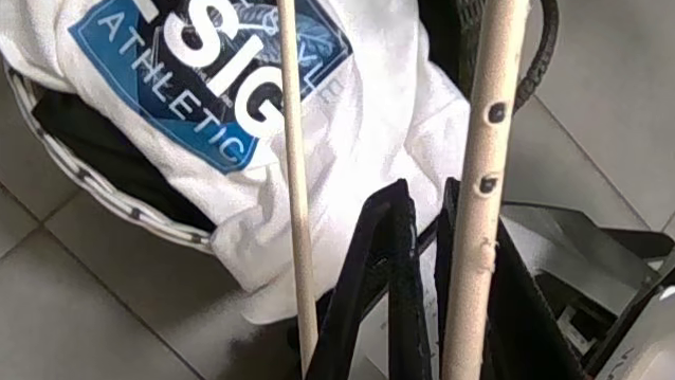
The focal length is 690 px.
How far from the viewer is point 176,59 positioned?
1.409 feet

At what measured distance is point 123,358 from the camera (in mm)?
761

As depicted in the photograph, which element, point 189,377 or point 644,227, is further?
point 644,227

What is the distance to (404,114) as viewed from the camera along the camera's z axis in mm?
522

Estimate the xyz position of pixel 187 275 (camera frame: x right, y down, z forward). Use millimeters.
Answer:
(-171, 99, 798)

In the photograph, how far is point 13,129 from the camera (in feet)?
2.51

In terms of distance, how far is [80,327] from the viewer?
75.1 centimetres

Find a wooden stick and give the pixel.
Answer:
(474, 266)

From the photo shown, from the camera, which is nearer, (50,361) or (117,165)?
(117,165)

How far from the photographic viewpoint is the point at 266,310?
48.4 cm

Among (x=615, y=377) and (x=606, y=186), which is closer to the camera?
(x=615, y=377)

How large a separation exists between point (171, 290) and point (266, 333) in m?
0.12

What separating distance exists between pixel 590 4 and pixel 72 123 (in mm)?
858

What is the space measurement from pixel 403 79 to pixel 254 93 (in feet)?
0.40

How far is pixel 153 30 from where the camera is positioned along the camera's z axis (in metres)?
0.43

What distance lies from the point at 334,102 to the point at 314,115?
1.6 centimetres

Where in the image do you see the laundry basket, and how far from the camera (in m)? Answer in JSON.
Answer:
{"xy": [102, 188], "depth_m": 0.467}

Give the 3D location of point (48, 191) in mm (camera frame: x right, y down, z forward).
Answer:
(-314, 2, 764)

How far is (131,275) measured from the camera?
0.78m
